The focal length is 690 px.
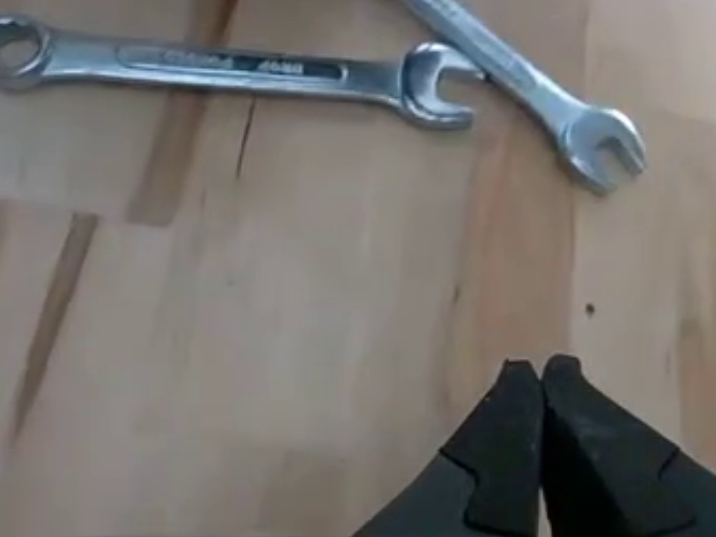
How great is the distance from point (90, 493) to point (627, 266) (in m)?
0.125

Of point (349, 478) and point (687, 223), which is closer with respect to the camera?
point (349, 478)

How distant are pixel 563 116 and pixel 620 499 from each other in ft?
0.421

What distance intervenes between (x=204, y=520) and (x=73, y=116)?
3.59 inches

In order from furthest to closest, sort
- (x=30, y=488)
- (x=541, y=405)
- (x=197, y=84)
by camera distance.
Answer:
(x=197, y=84) → (x=30, y=488) → (x=541, y=405)

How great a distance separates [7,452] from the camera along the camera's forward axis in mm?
140

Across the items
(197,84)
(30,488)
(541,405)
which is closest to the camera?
(541,405)

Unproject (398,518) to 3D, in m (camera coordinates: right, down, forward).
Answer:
(0.004, 0.022, 0.061)

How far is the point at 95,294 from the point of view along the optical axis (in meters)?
0.151

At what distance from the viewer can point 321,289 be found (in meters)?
0.155

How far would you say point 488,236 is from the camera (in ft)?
0.532

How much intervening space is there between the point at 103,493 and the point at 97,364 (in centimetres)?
2.5

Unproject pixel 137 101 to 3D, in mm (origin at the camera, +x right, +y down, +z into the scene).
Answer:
(-48, -37, 166)

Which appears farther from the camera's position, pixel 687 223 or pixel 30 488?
pixel 687 223

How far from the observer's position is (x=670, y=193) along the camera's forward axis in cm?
17.0

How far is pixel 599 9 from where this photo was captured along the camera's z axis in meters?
0.187

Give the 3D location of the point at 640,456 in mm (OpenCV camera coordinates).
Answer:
(30, 20, 69)

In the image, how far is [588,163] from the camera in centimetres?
16.8

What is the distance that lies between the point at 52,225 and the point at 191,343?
0.038m

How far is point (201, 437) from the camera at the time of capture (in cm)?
14.3

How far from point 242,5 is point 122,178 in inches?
2.09

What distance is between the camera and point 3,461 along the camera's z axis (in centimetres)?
14.0

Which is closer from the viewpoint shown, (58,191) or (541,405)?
(541,405)
